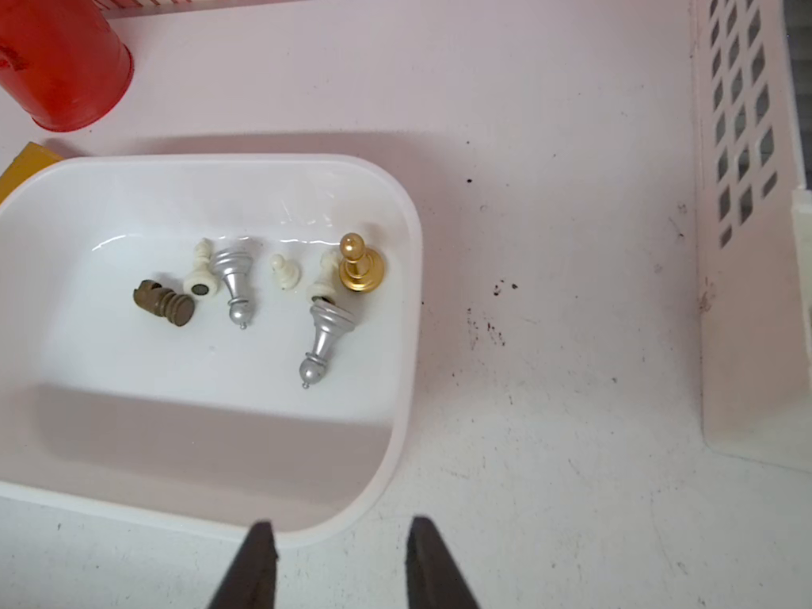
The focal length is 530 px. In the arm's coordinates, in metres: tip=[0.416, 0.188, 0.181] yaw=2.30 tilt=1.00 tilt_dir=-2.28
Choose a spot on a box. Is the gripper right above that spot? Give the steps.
Box: at (153, 451)
Going straight down, the gripper lands at: (422, 562)
Offset right in the picture ≈ -0.144 m
Offset up in the picture ≈ 0.049 m
Picture right, in the arm's axes = (cos(yaw), sin(yaw)) = (cos(2.30), sin(2.30)) = (-0.666, 0.746)
Picture up, in the arm's axes = (-sin(yaw), cos(yaw)) = (-0.746, -0.666)
Move = offset right · picture right + offset up · picture up = -0.144 · (-0.666, 0.746) + 0.049 · (-0.746, -0.666) = (0.059, -0.140) m
New position = tip + move = (0.416, 0.188) + (0.059, -0.140) = (0.475, 0.048) m
Length of the move = √(0.059² + (-0.140)²) = 0.152 m
Lined up (within 0.02 m)? 0.152 ≥ 0.02, so no
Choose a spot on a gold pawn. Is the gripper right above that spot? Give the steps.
Gold pawn: at (356, 264)
Going straight down, the gripper lands at: (422, 562)
Offset right in the picture ≈ -0.026 m
Offset up in the picture ≈ 0.135 m
Picture right, in the arm's axes = (cos(yaw), sin(yaw)) = (cos(2.30), sin(2.30)) = (-0.666, 0.746)
Picture up, in the arm's axes = (-sin(yaw), cos(yaw)) = (-0.746, -0.666)
Move = offset right · picture right + offset up · picture up = -0.026 · (-0.666, 0.746) + 0.135 · (-0.746, -0.666) = (-0.083, -0.109) m
New position = tip + move = (0.416, 0.188) + (-0.083, -0.109) = (0.333, 0.079) m
Length of the move = √((-0.083)² + (-0.109)²) = 0.137 m
Lined up (within 0.02 m)? 0.137 ≥ 0.02, so no
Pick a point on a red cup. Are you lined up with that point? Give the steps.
Red cup: at (21, 17)
Going straight down, the gripper lands at: (422, 562)
Offset right in the picture ≈ -0.235 m
Offset up in the picture ≈ 0.289 m
Picture right, in the arm's axes = (cos(yaw), sin(yaw)) = (cos(2.30), sin(2.30)) = (-0.666, 0.746)
Picture up, in the arm's axes = (-sin(yaw), cos(yaw)) = (-0.746, -0.666)
Move = offset right · picture right + offset up · picture up = -0.235 · (-0.666, 0.746) + 0.289 · (-0.746, -0.666) = (-0.059, -0.368) m
New position = tip + move = (0.416, 0.188) + (-0.059, -0.368) = (0.357, -0.180) m
Length of the move = √((-0.059)² + (-0.368)²) = 0.373 m
Lined up (within 0.02 m)? 0.373 ≥ 0.02, so no
